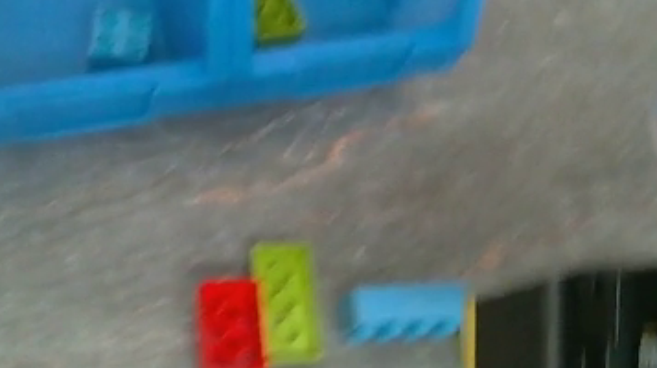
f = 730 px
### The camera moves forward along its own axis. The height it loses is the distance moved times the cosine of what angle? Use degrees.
30

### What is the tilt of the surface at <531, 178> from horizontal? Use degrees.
0

